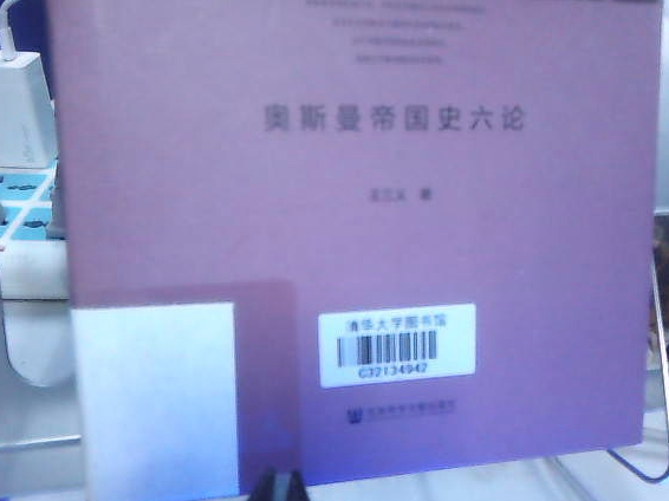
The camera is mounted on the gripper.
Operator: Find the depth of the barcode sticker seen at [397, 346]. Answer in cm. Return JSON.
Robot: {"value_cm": 13.5}
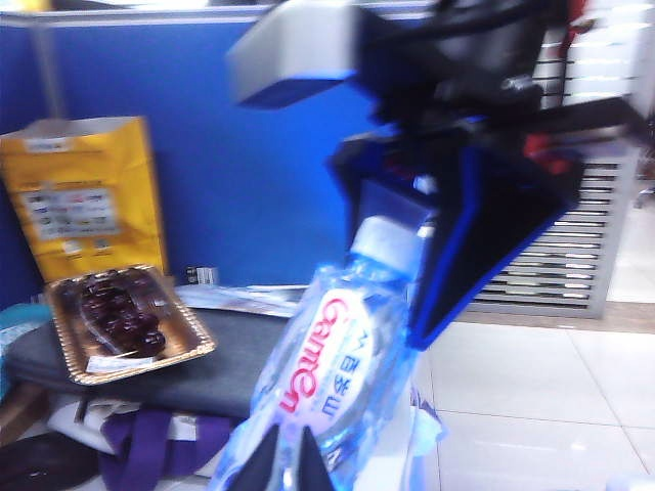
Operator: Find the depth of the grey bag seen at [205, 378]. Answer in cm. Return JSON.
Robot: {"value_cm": 49.1}
